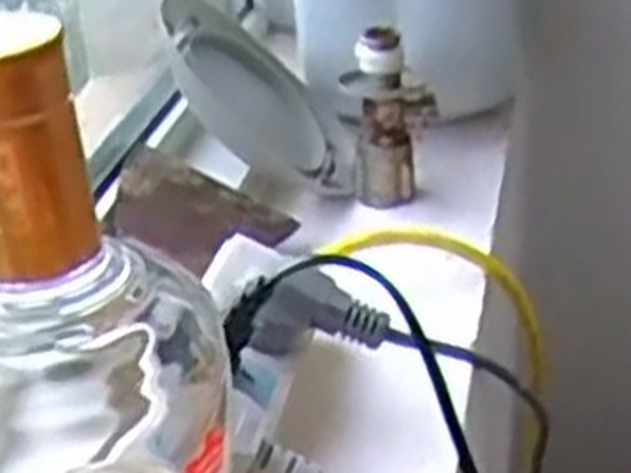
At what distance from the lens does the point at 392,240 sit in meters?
0.586

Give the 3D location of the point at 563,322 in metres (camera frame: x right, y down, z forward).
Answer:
(0.215, 0.075, 1.057)

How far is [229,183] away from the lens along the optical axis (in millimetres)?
625

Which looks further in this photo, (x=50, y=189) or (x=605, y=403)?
(x=605, y=403)

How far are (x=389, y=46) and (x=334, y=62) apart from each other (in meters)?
0.088

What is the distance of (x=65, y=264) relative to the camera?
29.2 cm

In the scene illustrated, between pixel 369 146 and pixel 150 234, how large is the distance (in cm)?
13.4

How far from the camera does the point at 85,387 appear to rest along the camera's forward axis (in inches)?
15.46

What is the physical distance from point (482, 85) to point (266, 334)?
0.296 meters

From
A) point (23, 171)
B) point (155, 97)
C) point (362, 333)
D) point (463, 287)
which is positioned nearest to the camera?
point (23, 171)

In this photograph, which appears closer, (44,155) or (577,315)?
(44,155)

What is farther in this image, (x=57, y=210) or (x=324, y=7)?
(x=324, y=7)

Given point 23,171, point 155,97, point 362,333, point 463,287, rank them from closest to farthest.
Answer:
point 23,171 → point 362,333 → point 463,287 → point 155,97

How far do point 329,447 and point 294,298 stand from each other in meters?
0.067

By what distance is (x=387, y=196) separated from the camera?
25.57 inches

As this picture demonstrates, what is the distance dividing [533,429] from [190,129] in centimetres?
23.6

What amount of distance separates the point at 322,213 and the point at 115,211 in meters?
0.129

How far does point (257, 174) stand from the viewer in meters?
0.648

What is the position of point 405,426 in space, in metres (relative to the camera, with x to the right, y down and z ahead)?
(0.036, 0.076, 0.489)

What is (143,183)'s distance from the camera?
590mm

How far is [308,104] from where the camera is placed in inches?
27.73

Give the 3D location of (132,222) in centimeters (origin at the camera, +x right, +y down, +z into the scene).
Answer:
(-8.5, -0.6, 57.0)

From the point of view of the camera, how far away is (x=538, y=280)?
1011 mm
